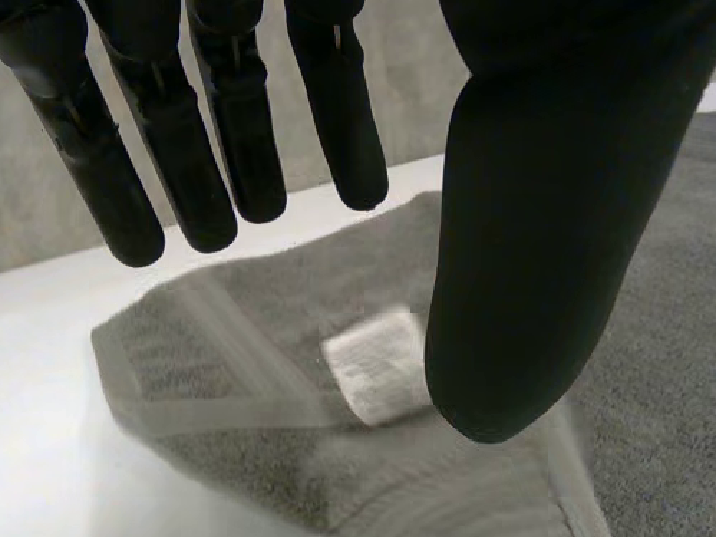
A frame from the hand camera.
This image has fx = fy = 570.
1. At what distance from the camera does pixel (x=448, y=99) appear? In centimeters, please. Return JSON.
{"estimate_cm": 75.6}
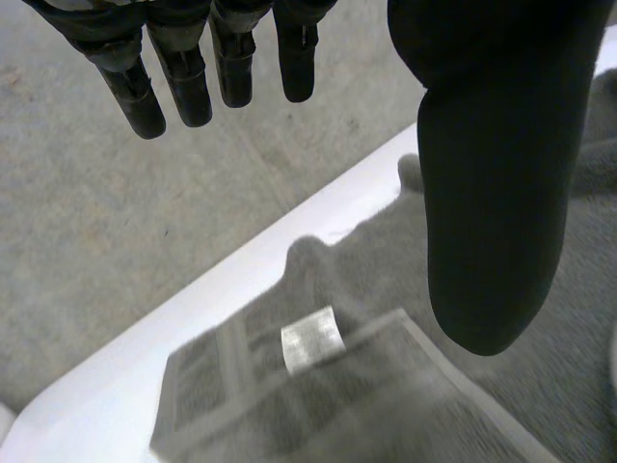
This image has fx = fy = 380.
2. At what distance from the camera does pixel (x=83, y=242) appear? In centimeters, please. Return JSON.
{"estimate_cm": 61.4}
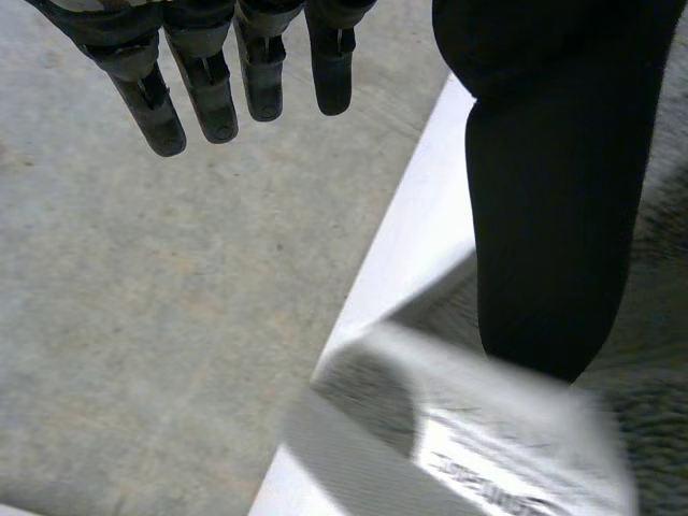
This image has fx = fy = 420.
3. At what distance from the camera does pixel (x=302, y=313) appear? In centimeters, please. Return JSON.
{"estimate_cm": 50.7}
